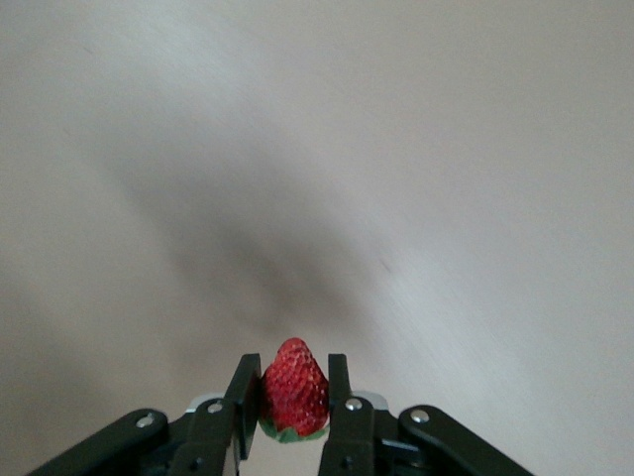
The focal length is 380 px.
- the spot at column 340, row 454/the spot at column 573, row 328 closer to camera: spot at column 340, row 454
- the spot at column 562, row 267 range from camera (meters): 0.22
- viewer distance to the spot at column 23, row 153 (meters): 0.25
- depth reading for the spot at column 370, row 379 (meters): 0.23
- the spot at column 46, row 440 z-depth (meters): 0.24
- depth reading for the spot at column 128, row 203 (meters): 0.24
